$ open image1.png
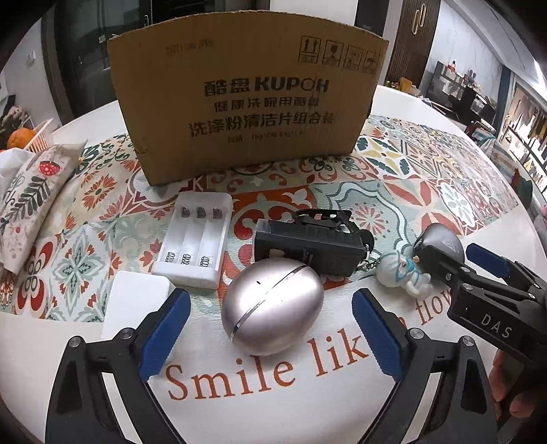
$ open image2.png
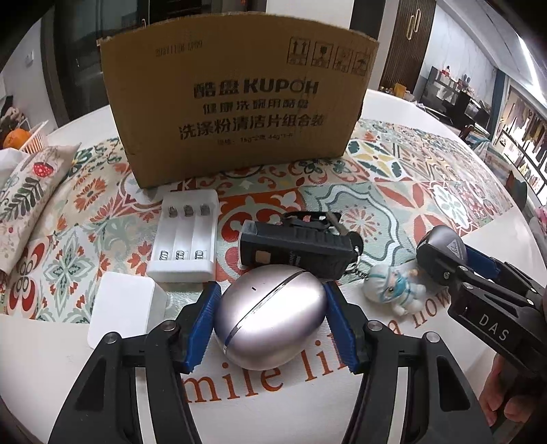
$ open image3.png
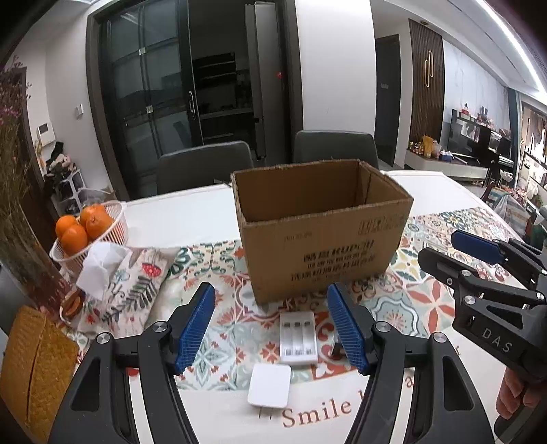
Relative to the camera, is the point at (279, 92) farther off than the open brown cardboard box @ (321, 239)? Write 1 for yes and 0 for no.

1

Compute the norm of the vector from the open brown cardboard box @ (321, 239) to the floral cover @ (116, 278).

12 inches

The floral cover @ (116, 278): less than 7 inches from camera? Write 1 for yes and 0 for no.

0

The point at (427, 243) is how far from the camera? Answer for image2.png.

5 inches

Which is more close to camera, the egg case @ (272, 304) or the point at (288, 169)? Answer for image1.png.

The egg case @ (272, 304)

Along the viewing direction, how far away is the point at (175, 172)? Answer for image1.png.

7 inches

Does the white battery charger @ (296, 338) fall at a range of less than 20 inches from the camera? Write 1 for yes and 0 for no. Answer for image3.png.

1

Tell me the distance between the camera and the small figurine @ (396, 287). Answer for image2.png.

5 inches

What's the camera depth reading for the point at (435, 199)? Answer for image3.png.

20 inches

